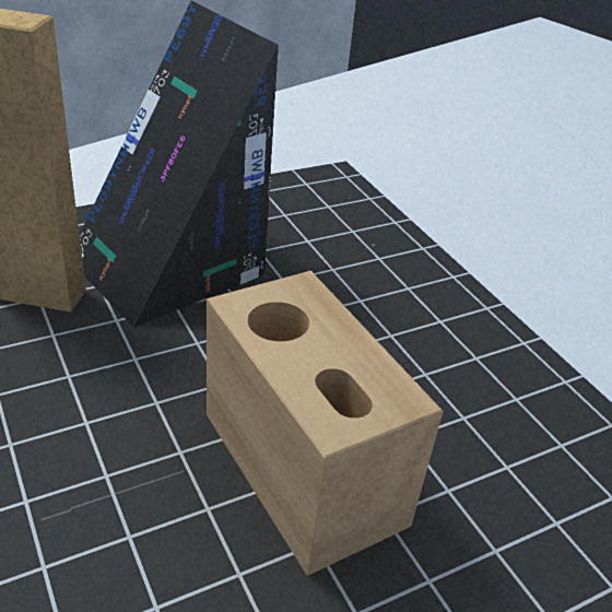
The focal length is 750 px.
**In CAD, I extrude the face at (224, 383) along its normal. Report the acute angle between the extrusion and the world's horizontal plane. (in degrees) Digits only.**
0

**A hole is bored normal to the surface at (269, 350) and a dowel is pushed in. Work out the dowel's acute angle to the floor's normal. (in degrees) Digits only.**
0

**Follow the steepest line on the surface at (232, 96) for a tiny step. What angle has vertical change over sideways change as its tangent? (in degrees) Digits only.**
57

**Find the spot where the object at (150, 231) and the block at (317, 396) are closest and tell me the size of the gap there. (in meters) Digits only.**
0.059

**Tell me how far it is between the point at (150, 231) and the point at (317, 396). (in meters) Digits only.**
0.137

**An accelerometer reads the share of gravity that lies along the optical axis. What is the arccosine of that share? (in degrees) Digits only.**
52

